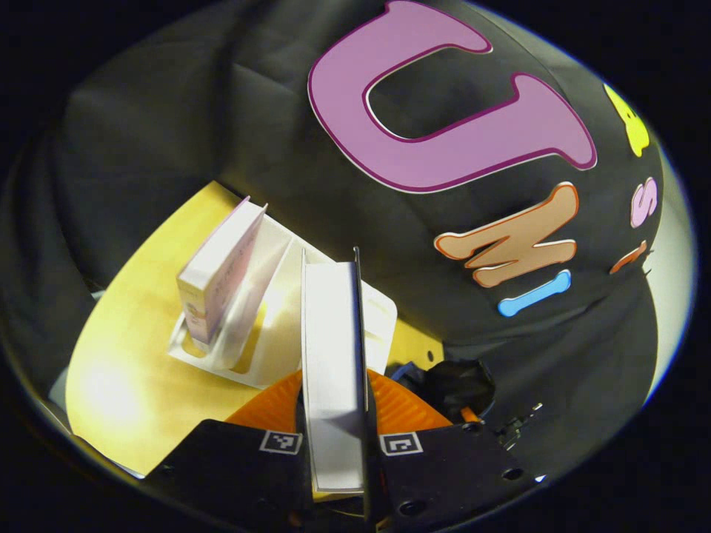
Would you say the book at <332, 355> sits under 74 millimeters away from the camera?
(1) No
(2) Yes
(1) No
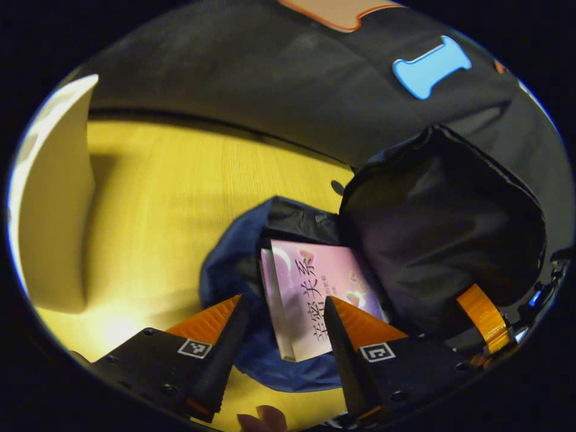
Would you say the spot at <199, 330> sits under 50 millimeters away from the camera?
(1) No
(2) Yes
(1) No
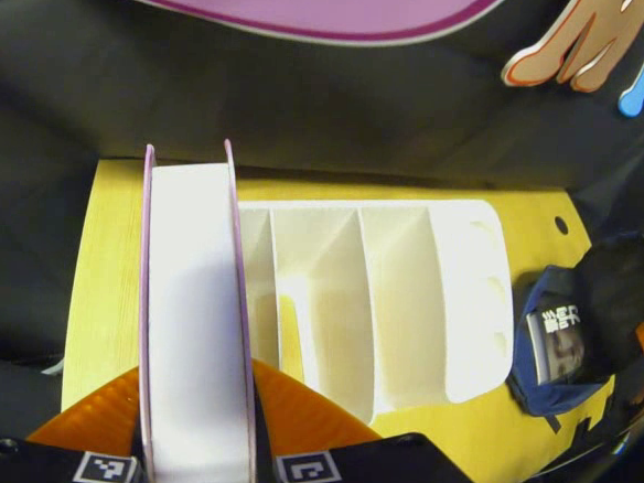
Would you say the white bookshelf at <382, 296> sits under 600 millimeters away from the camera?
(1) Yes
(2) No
(1) Yes
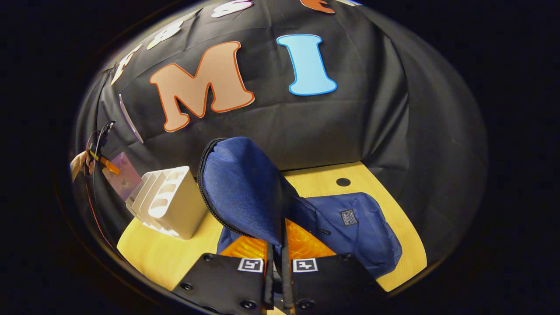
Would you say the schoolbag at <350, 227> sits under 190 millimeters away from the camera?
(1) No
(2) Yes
(1) No
